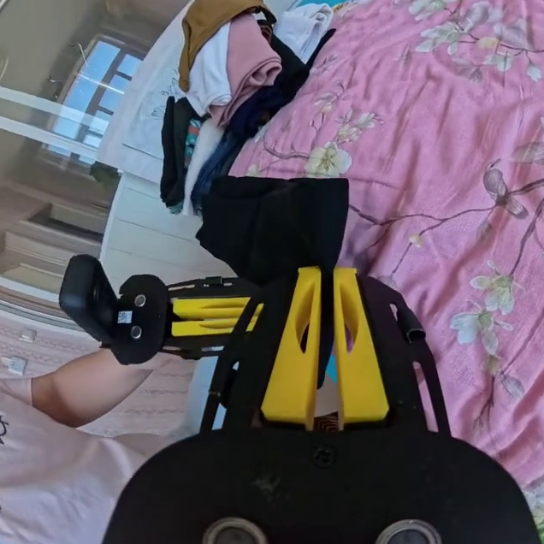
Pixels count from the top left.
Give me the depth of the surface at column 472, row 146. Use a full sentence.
In this image, the depth of the surface at column 472, row 146 is roughly 17.5 cm.

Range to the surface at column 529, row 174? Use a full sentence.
Measured from the camera, the surface at column 529, row 174 is 12.5 cm away.

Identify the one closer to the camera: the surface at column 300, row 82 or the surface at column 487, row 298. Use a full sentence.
In this photo, of the surface at column 300, row 82 and the surface at column 487, row 298, the one closer to the camera is the surface at column 487, row 298.

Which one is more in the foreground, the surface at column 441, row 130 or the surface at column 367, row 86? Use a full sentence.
Weighing the surface at column 441, row 130 against the surface at column 367, row 86 for camera distance, the nearer is the surface at column 441, row 130.

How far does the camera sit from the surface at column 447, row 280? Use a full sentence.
The surface at column 447, row 280 lies at roughly 18.3 cm from the camera.

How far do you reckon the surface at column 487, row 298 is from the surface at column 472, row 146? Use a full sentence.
Going straight from the surface at column 487, row 298 to the surface at column 472, row 146 covers 16.5 cm.

